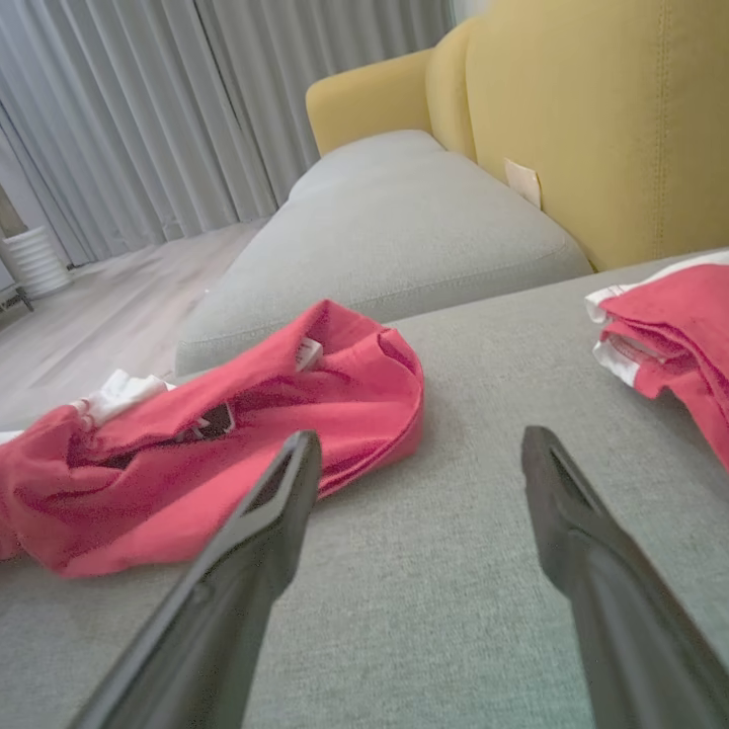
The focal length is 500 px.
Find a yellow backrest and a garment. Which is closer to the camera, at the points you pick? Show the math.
Yellow backrest: at (712, 123), depth ≈ 45.3 cm
Garment: at (104, 492), depth ≈ 21.9 cm
Compare the depths: 21.9 < 45.3
Closer: garment
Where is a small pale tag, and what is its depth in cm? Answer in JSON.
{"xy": [522, 178], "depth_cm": 91.5}
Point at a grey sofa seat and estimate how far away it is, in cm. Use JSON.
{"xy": [401, 236], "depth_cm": 68.5}
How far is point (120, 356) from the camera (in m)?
1.671
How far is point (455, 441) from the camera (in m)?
0.245
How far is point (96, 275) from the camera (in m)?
3.127
